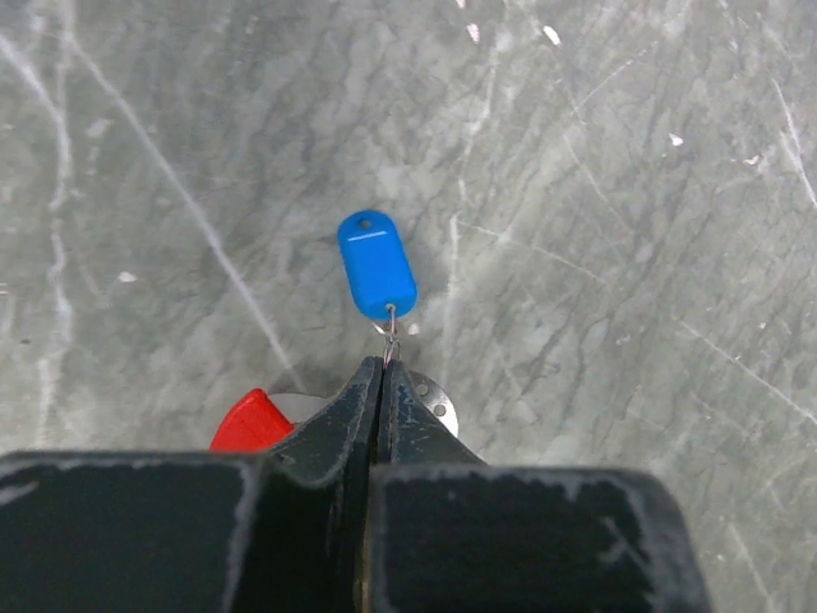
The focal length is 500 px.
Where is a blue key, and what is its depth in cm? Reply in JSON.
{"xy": [378, 271], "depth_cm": 17.1}
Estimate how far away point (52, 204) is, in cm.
17.8
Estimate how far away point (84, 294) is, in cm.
18.1
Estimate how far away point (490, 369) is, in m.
0.200
